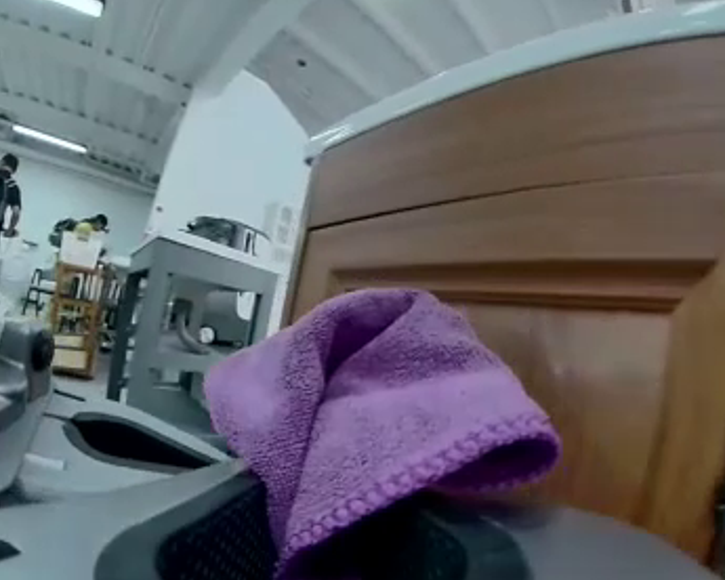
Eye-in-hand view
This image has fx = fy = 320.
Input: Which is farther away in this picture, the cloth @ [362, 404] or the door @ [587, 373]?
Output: Looks like the door.
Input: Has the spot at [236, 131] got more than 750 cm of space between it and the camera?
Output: No
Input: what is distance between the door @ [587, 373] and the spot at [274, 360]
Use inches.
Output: Close to 4.6 in.
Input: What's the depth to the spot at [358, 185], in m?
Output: It's 0.218 m away.
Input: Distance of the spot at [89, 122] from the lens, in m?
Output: It's 3.299 m away.
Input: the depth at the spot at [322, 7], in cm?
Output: 385.8 cm, roughly.
